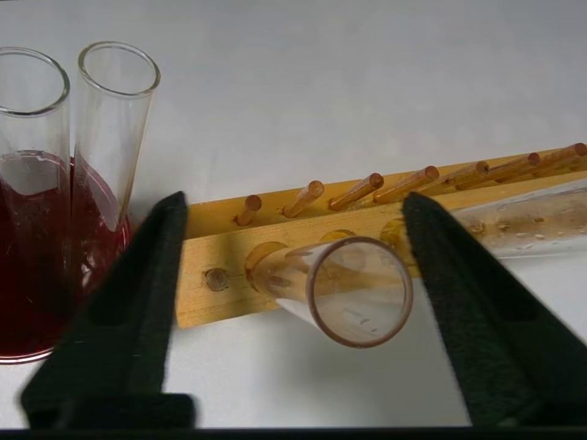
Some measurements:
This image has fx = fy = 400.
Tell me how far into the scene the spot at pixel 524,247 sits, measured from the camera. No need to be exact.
19cm.
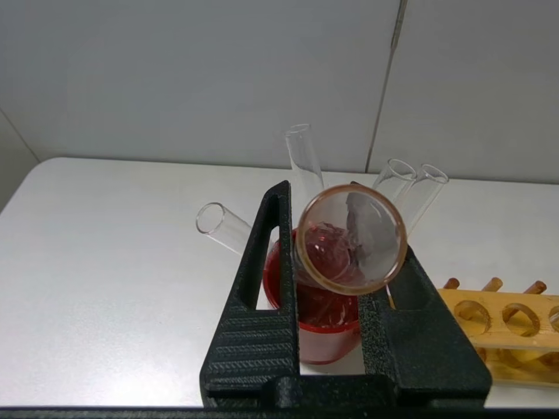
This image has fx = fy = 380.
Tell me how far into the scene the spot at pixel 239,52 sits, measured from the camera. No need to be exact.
34cm.
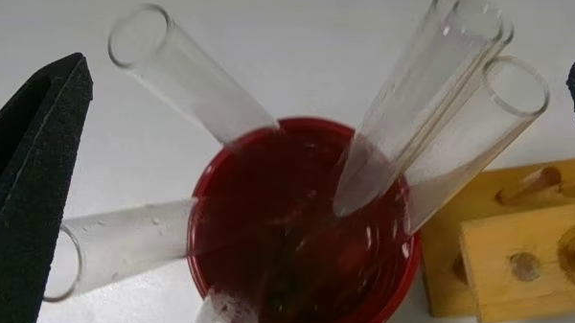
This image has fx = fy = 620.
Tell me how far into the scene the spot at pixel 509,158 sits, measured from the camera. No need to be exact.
31cm.
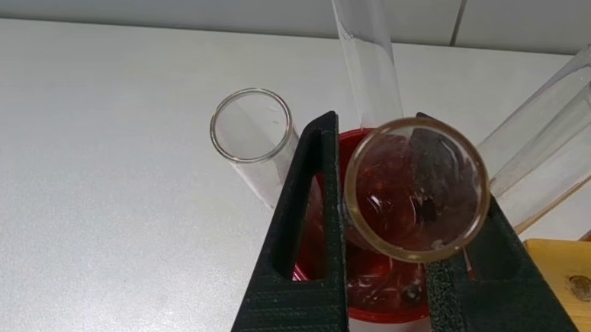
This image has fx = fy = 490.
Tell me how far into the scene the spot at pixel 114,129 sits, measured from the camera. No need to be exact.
33cm.
